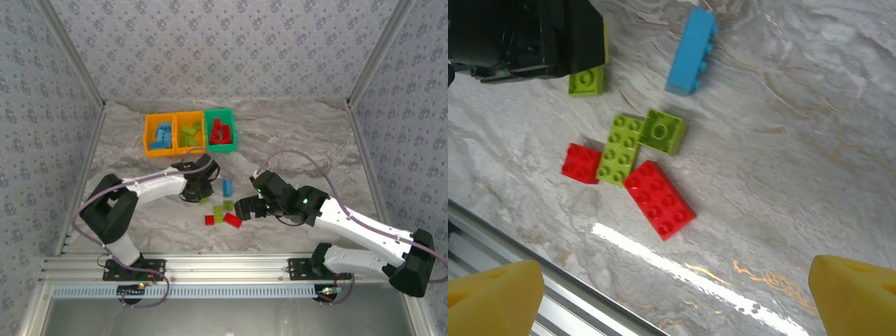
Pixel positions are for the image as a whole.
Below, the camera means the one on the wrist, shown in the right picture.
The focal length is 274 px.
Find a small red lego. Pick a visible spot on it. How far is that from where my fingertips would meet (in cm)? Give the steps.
Where the fingertips would meet: at (676, 271), depth ≈ 9.3 cm
Small red lego: at (581, 163), depth ≈ 25.3 cm
Ahead = object depth − fingertip depth = 25.3 − 9.3 = 16.0 cm
Right of the fingertips ≈ -8.5 cm
Down from the fingertips ≈ -4.0 cm
Total distance = √(ahead² + right² + down²) = √(16.0² + (-8.5)² + (-4.0)²) = 18.6 cm
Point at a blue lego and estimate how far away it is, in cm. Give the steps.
Position in the image: (692, 51)
Edges: (677, 47), (705, 56)
Apparent size = √((705 − 677)² + (56 − 47)²) = 29 px
Actual size ≈ 2.4 cm
Distance from the camera = focal length × actual size ÷ apparent size = 274 × 2.4 ÷ 29 = 22.7 cm
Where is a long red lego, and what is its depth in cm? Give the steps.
Position in the image: (658, 199)
Edges: (635, 169), (680, 229)
Apparent size = √((680 − 635)² + (229 − 169)²) = 75 px
Actual size ≈ 6.3 cm
Distance from the camera = focal length × actual size ÷ apparent size = 274 × 6.3 ÷ 75 = 23.0 cm
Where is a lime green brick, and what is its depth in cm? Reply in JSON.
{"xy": [586, 80], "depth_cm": 25.5}
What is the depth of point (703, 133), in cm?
24.1
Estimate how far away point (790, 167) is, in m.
0.218
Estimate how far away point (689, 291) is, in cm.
23.5
